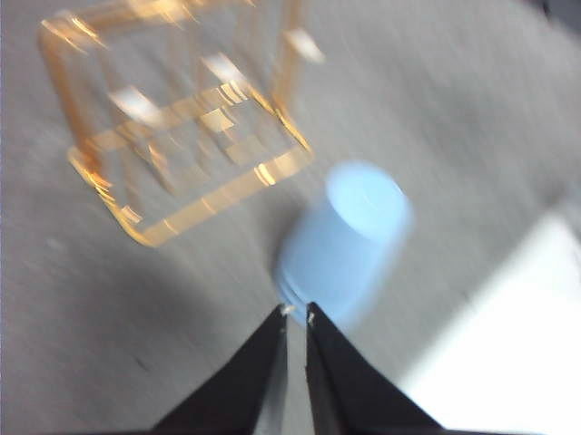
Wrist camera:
**Say the depth of pixel (199, 359). (Unit: mm)**
approx. 347 mm

**Give me the difference in range between pixel (429, 120) and the rack at (182, 137), the first being farther. (Unit: mm)**
approx. 99 mm

**Looking at this photo, what's the depth of pixel (375, 189) (mm)?**
approx. 309 mm

**Is pixel (181, 289) or is pixel (435, 193) the farther one from the camera?**
pixel (435, 193)

**Quick one: depth of pixel (192, 314) (mm)?**
approx. 367 mm

**Camera-to-pixel (220, 360) range (mm)?**
approx. 350 mm

